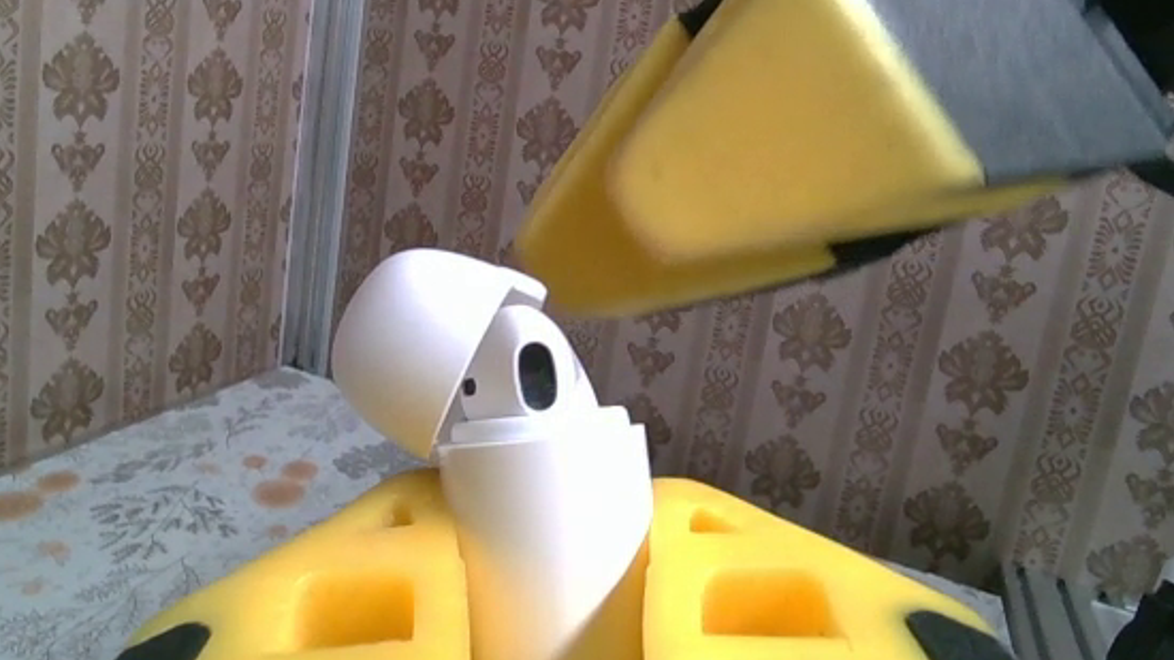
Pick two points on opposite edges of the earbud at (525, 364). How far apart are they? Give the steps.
Actual size ≈ 1.1 cm
Edge pixels: (521, 307), (529, 416)
Size in pixels = sqrt((529 - 521)^2 + (416 - 307)^2) = 109 px
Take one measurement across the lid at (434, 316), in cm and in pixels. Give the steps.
Actual size ≈ 1.9 cm
Edge pixels: (361, 416), (477, 260)
Size in pixels = sqrt((477 - 361)^2 + (416 - 260)^2) = 194 px
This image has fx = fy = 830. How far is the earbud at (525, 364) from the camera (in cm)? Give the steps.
Depth = focal length * actual size / size in pixels = 830 * 1.1 / 109 = 8.4 cm
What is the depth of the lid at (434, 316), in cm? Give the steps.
Depth = focal length * actual size / size in pixels = 830 * 1.9 / 194 = 8.1 cm
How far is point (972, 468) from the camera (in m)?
0.701
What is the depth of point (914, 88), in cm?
9.1
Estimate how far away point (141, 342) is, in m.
0.764
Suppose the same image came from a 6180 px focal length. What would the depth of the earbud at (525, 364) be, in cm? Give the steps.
Depth = focal length * actual size / size in pixels = 6180 * 1.1 / 109 = 62.4 cm
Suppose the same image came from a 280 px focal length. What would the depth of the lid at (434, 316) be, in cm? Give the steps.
Depth = focal length * actual size / size in pixels = 280 * 1.9 / 194 = 2.7 cm
